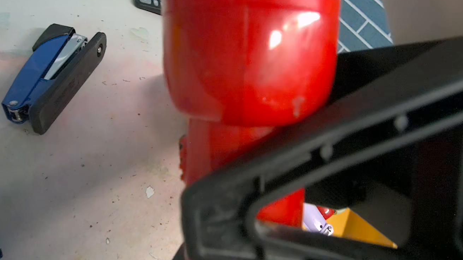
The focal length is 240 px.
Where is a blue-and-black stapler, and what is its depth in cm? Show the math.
Position in the image: (61, 64)
Edges: (13, 122), (80, 35)
Apparent span = sqrt((80 - 13)^2 + (122 - 35)^2) = 110 px
Actual span: about 12.2 cm
Distance from the camera = focal length * actual span / apparent span = 240 * 12.2 / 110 = 26.6 cm
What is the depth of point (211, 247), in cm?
5.7
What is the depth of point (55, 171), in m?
0.232
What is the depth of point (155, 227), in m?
0.249
